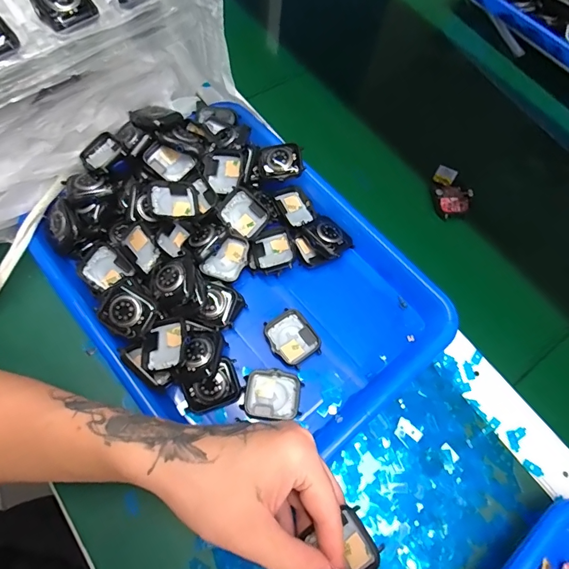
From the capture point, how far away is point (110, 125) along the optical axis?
372mm

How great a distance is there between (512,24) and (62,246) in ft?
1.99

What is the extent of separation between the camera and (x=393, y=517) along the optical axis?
12.00 inches

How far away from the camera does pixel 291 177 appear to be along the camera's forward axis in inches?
15.33

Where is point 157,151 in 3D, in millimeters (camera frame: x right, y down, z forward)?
(-119, -125, 376)

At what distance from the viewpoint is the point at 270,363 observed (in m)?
0.34

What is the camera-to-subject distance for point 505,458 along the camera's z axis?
32.6cm

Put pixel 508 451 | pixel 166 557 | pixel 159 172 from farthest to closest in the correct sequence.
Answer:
pixel 159 172
pixel 508 451
pixel 166 557

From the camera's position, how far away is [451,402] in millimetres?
341

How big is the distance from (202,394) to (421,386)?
18.3 centimetres

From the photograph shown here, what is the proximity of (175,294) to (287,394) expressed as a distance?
12.3 cm

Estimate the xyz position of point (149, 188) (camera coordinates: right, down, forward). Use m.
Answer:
(-0.119, -0.084, 0.353)

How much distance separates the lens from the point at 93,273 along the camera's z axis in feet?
1.15

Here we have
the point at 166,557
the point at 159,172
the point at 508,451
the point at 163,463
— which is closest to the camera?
the point at 163,463

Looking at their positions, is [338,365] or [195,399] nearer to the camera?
[195,399]

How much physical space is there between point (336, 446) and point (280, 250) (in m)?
0.17

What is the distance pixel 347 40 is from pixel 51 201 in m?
1.84

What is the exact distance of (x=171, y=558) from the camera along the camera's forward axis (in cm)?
28.7

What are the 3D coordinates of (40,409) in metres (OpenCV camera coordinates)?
(-0.153, 0.079, 0.253)

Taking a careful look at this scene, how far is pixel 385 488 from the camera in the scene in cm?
31.1

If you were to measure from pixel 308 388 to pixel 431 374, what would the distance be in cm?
10.9

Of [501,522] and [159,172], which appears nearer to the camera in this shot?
[501,522]

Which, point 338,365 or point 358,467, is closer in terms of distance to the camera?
point 358,467
